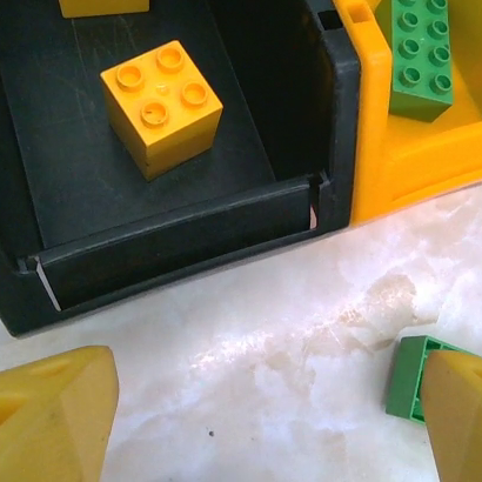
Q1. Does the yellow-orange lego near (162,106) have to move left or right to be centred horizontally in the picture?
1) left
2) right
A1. 2) right

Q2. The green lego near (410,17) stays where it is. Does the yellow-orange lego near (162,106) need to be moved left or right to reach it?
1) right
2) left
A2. 1) right

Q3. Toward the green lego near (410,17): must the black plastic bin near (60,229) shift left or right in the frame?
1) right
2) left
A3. 1) right

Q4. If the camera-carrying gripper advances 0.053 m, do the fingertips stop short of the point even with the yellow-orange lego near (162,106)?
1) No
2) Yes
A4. 2) Yes

